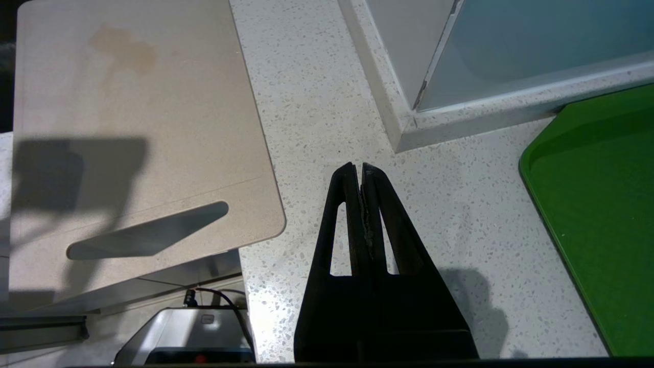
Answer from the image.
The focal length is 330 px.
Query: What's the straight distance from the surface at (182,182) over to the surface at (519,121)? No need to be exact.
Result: 35 centimetres.
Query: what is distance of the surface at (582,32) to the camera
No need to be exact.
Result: 25 centimetres.
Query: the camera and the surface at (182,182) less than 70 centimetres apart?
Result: Yep.
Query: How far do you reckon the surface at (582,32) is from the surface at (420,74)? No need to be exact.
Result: 13 centimetres.
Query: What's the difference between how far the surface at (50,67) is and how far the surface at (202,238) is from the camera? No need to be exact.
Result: 7 centimetres.
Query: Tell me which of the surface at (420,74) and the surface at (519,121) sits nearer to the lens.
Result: The surface at (420,74).
